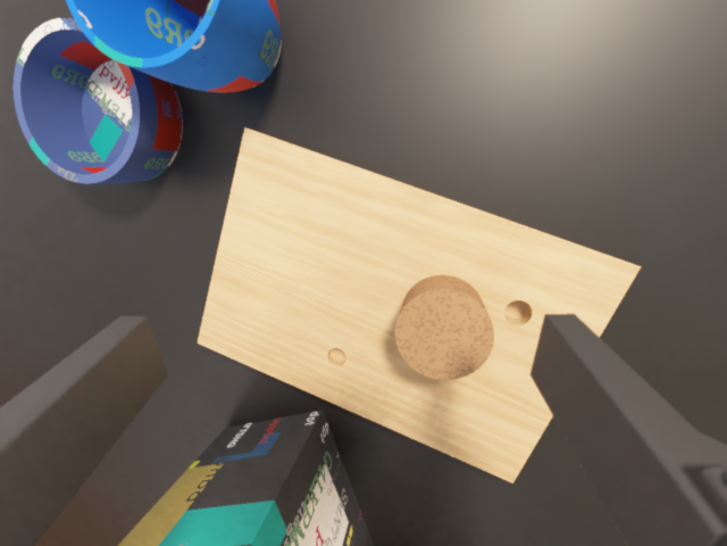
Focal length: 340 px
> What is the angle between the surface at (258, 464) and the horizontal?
roughly 90 degrees
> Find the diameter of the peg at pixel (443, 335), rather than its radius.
roughly 4.0 centimetres
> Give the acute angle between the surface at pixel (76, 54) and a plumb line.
roughly 5 degrees
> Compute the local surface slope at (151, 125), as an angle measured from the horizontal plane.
roughly 88 degrees
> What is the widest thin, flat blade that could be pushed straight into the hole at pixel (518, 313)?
roughly 1.2 centimetres
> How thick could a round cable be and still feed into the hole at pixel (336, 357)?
roughly 1.0 centimetres
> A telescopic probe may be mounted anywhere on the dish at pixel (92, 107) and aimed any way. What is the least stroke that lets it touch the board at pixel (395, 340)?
roughly 4.2 centimetres
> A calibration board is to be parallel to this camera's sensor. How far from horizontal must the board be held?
roughly 17 degrees
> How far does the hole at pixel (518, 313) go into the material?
roughly 0.9 centimetres
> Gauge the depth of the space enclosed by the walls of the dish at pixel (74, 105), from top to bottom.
roughly 2.9 centimetres
